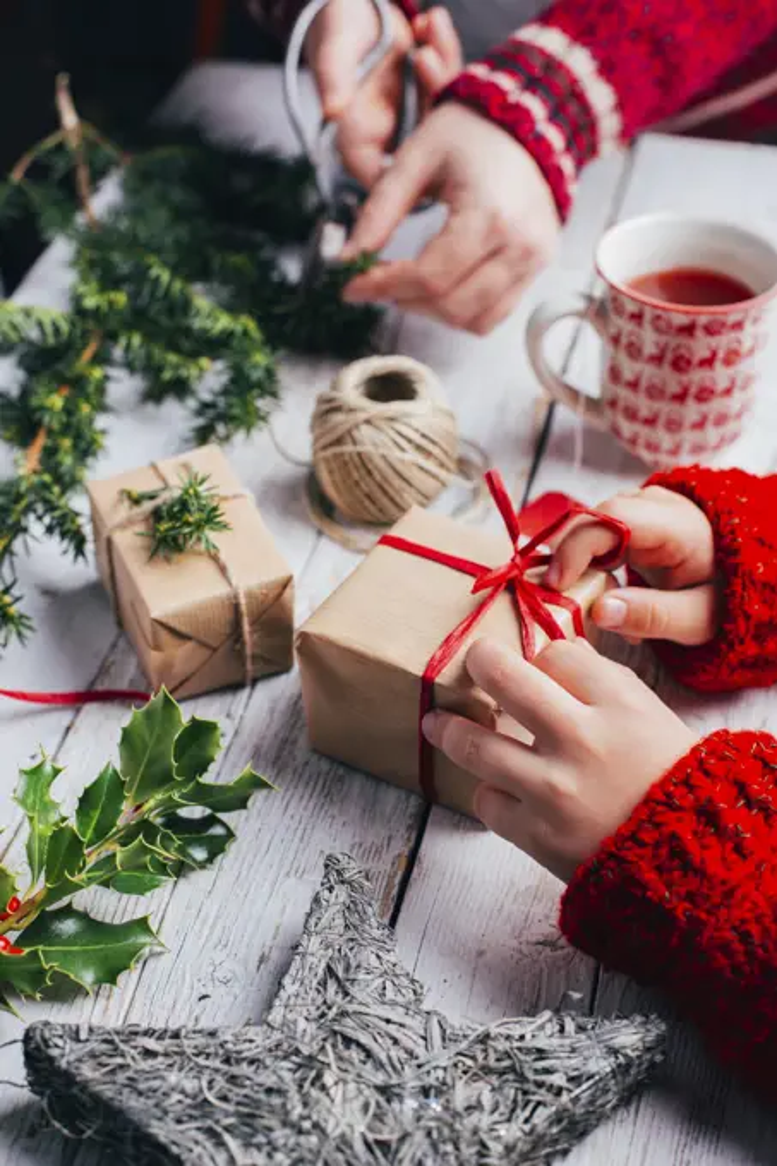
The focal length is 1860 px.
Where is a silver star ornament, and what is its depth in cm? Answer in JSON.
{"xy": [343, 1067], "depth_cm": 71.3}
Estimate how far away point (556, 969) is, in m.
0.790
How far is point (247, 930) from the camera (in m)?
0.801
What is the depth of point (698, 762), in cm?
77.6
